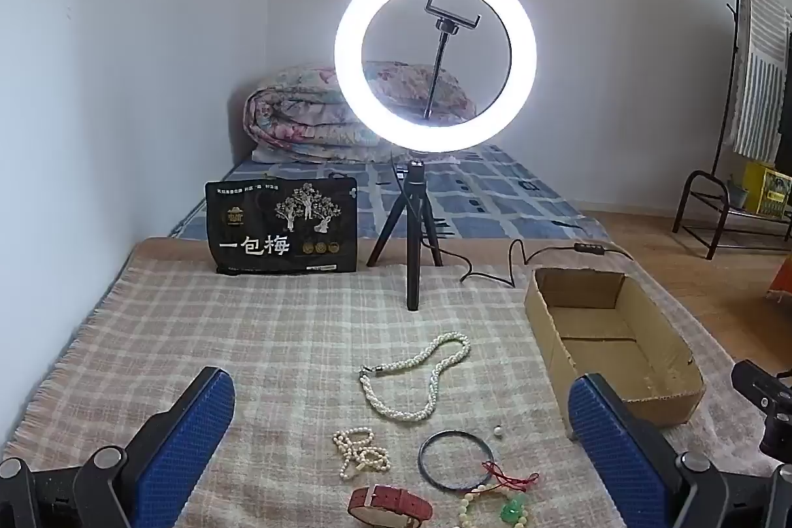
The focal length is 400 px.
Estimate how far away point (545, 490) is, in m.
0.31
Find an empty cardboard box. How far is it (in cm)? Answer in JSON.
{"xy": [613, 344], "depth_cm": 49.0}
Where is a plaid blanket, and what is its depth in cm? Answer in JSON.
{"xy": [280, 344], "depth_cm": 47.0}
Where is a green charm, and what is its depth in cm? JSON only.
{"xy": [513, 510], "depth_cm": 28.8}
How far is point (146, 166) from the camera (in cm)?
65.1
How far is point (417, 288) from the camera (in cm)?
57.3
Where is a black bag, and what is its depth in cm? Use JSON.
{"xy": [281, 226], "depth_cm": 59.2}
